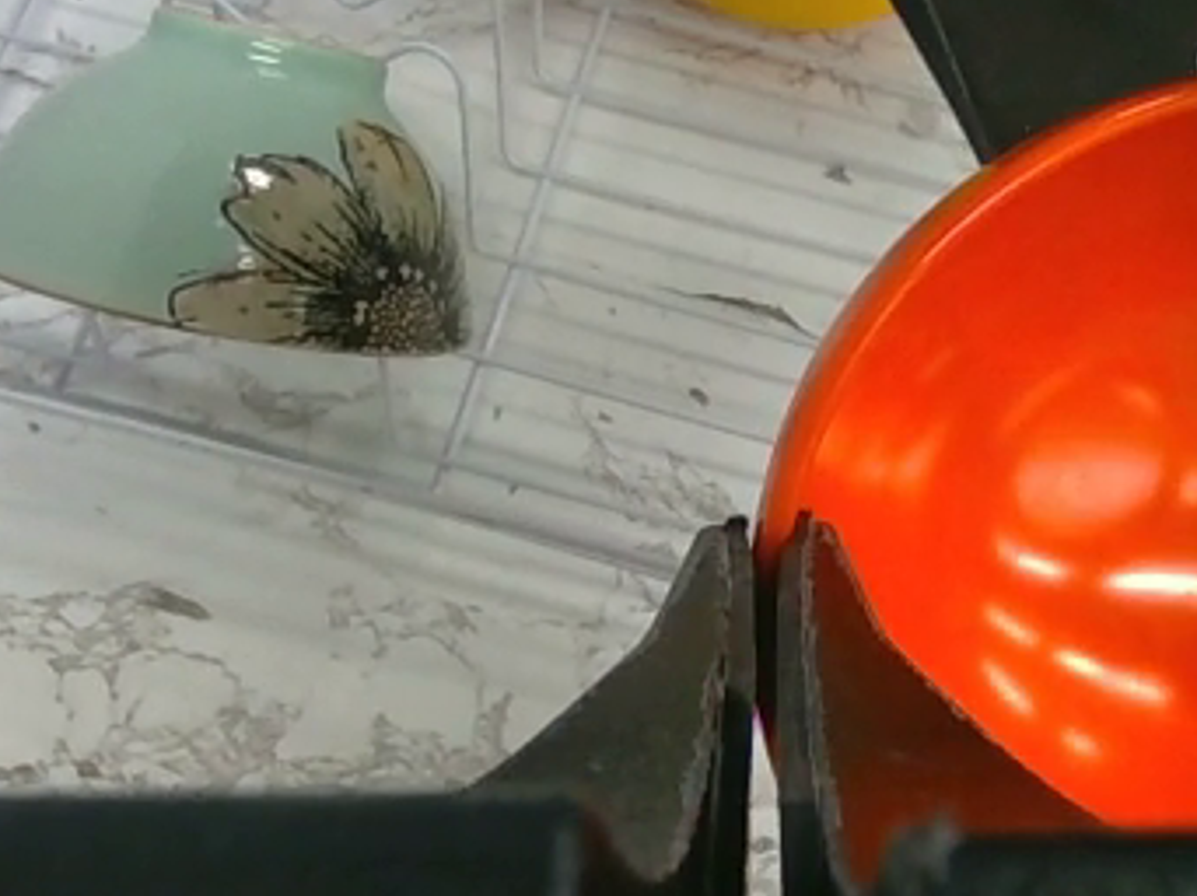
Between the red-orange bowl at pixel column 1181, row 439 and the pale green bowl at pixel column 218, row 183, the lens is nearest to the red-orange bowl.
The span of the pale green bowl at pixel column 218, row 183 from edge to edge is 9.7cm.
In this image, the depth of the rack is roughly 42.6cm.
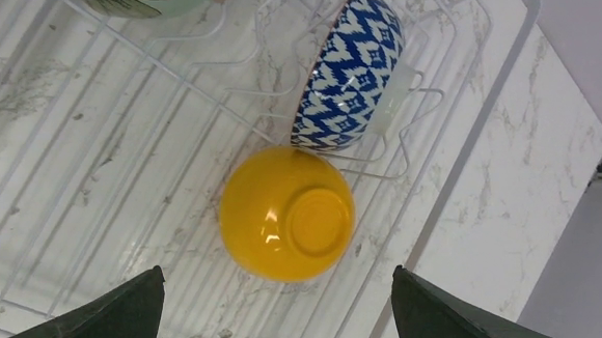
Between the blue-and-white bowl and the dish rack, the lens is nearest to the blue-and-white bowl.
